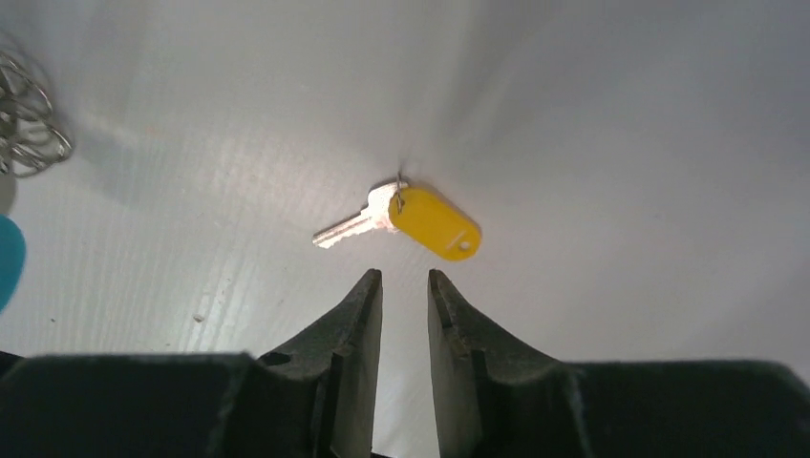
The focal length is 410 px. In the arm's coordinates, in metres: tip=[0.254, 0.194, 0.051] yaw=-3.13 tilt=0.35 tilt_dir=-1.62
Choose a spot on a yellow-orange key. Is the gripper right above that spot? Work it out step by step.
Yellow-orange key: pixel (429, 219)
Spot straight below the gripper: (402, 222)
Gap right in the picture: about 0.012 m
Gap up in the picture: about 0.002 m
Picture right, in the arm's axes = (cos(yaw), sin(yaw)) = (cos(-3.13), sin(-3.13)) = (-1.000, -0.012)
Picture up, in the arm's axes = (-sin(yaw), cos(yaw)) = (0.012, -1.000)
Move = gap right * picture right + gap up * picture up = 0.012 * (-1.000, -0.012) + 0.002 * (0.012, -1.000) = (-0.012, -0.002) m
Target = tip + move = (0.254, 0.194) + (-0.012, -0.002) = (0.242, 0.192) m
Distance to move = sqrt((-0.012)^2 + (-0.002)^2) = 0.012 m
Lined up (within 0.02 m)? 0.012 < 0.02, so yes
